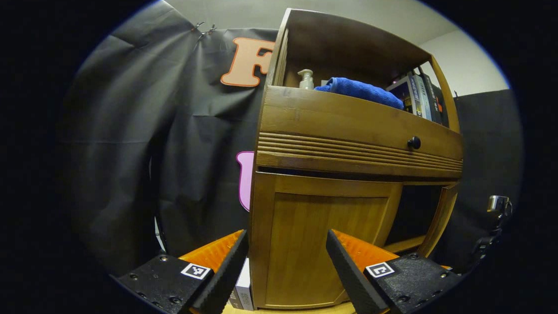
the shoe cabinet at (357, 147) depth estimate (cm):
22.3
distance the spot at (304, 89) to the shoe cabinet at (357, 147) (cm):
13.0
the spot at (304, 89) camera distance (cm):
22.5
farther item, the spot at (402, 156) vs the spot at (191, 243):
spot at (191, 243)
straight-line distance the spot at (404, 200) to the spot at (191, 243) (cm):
71.1
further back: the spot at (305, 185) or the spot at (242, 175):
spot at (242, 175)
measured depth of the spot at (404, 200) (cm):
23.6
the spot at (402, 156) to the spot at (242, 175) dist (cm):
49.4
